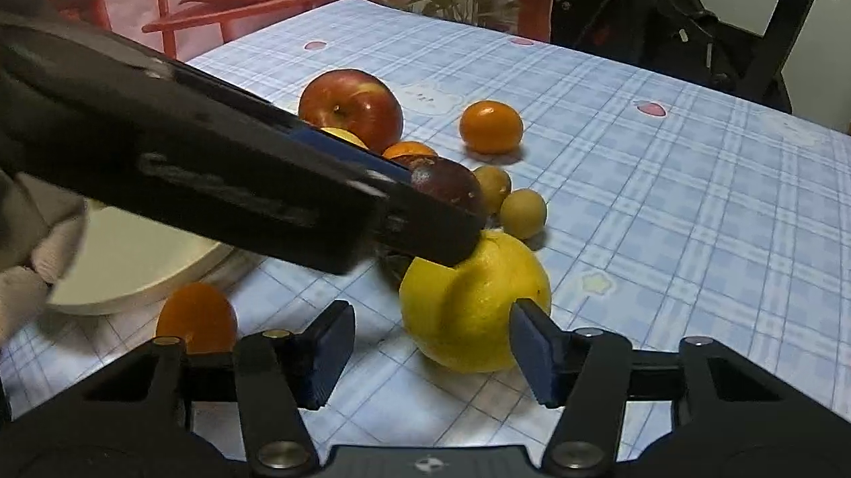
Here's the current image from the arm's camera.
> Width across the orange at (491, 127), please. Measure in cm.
Approximately 4.1 cm.
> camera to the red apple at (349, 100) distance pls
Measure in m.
Somewhere near 0.306 m.
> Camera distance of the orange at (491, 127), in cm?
The orange at (491, 127) sits about 32.1 cm away.
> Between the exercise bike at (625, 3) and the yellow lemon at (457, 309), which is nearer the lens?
The yellow lemon is closer to the camera.
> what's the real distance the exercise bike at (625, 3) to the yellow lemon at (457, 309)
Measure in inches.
About 46.0 in.
